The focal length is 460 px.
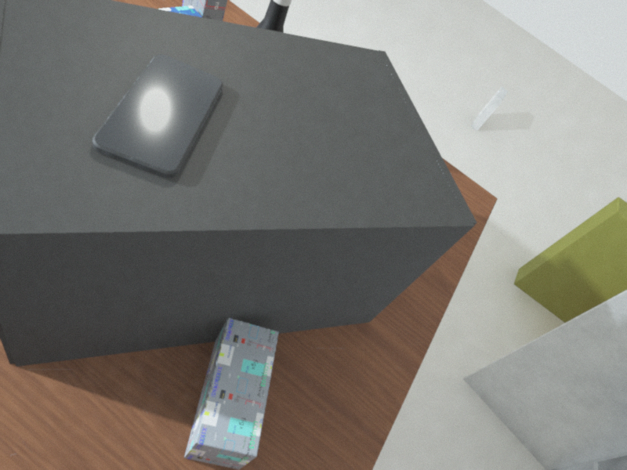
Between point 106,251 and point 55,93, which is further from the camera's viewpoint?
point 55,93

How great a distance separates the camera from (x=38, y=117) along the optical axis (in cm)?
36.7

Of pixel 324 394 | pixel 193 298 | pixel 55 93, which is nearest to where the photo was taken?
pixel 55 93

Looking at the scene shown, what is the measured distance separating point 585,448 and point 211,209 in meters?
1.71

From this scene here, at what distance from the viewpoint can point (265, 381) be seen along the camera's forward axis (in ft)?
1.62

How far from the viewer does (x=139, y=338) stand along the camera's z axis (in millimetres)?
504

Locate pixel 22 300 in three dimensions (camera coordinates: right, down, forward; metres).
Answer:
(-0.239, 0.054, 0.378)

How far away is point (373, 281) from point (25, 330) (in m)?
0.36

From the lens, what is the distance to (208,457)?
47.4 cm

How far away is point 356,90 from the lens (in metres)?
0.56

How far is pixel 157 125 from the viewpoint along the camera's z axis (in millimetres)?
397

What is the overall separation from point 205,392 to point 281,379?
0.12 meters

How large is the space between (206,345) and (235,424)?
0.13 meters

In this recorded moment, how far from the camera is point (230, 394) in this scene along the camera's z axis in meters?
0.47

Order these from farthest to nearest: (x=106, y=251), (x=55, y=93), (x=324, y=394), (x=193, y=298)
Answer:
(x=324, y=394) > (x=193, y=298) > (x=55, y=93) > (x=106, y=251)

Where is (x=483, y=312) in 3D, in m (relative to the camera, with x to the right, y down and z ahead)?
(0.757, 0.343, 2.050)

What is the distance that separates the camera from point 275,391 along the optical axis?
56.8 cm

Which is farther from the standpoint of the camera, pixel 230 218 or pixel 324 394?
pixel 324 394

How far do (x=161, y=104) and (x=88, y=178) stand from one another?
0.10m

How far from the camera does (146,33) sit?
47.4cm

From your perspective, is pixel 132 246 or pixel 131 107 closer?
pixel 132 246

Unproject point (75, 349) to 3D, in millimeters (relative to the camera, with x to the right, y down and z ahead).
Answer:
(-250, 121, 486)

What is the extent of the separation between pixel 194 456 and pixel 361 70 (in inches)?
19.25
